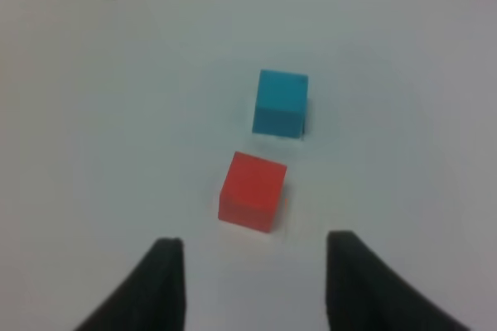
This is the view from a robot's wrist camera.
The Euclidean distance from the gripper fingertips to the red cube at (253, 190) is 9.4 inches.
The gap from the gripper tips to the cyan-blue cube at (282, 103) is around 11.4 inches.
